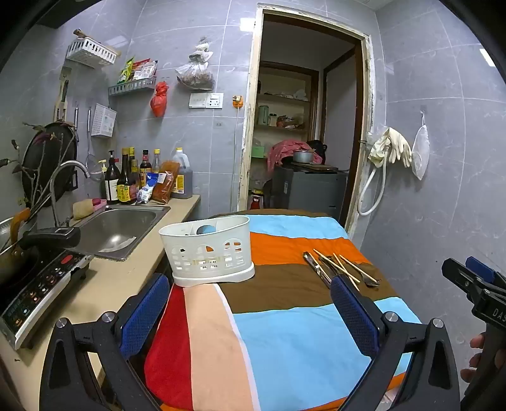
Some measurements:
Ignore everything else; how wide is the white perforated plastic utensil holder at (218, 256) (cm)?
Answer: Roughly 17.5 centimetres.
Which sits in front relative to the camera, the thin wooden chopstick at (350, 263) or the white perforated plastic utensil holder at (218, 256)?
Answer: Going with the white perforated plastic utensil holder.
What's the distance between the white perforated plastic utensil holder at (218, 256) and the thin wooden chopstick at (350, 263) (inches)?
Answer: Straight line: 14.3 inches.
